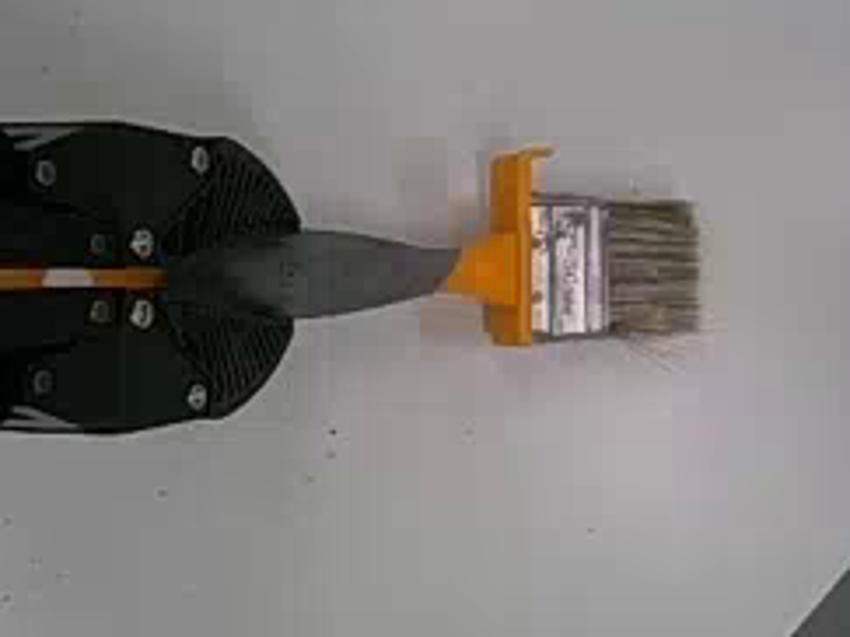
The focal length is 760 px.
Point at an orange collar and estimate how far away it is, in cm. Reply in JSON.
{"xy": [512, 267], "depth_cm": 25.8}
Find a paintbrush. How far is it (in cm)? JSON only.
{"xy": [568, 267], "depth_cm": 27.3}
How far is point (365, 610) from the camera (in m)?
0.237
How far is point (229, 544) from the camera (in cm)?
21.6
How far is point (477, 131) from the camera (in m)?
0.273
